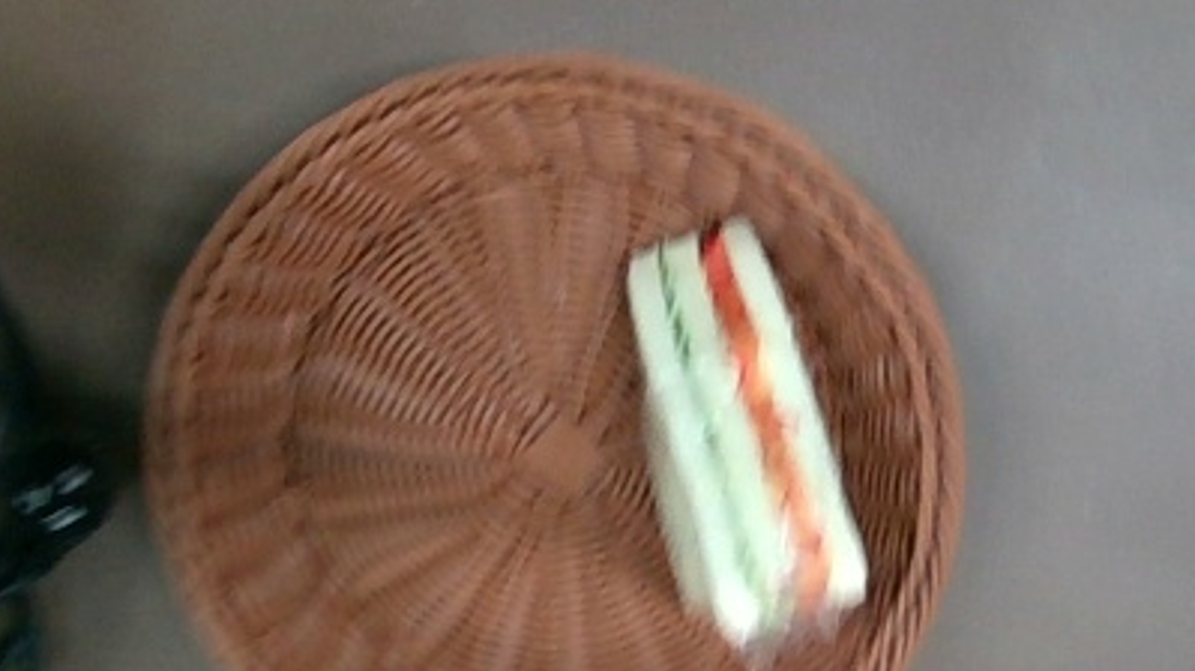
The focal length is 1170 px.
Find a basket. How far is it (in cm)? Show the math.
Location: (381, 495)
Edges: (145, 452), (962, 452)
Size in pixels = 962 - 145 = 817 px
Actual size: about 29.0 cm
Distance = focal length * actual size / size in pixels = 1170 * 29.0 / 817 = 41.5 cm
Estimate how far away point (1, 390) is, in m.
0.46
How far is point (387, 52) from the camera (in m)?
0.44
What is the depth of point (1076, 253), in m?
0.45
